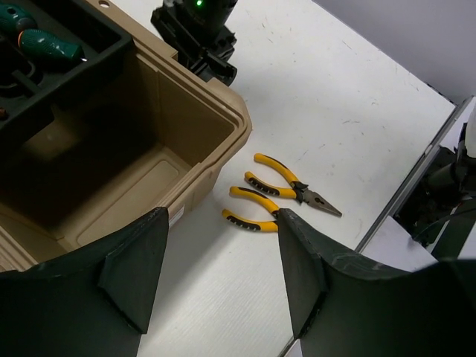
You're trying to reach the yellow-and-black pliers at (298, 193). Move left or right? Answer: To line up with the yellow-and-black pliers at (298, 193), the gripper must shift right.
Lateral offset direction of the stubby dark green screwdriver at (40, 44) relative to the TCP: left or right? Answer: To bring the tool in line with the stubby dark green screwdriver at (40, 44), nudge it left.
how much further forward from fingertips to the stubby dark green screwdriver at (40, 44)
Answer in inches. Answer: To be level with the stubby dark green screwdriver at (40, 44), the gripper must still advance 8.6 in.
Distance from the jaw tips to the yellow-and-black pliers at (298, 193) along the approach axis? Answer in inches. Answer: The forward offset of the yellow-and-black pliers at (298, 193) from the gripper's fingertips along the approach axis is 7.5 in.
